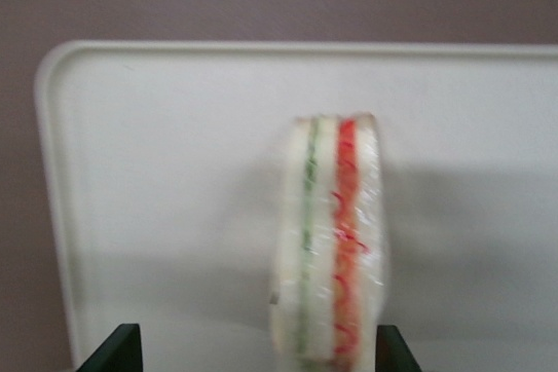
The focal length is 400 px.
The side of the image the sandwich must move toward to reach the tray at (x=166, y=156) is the left.
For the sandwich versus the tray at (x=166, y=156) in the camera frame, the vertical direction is down.
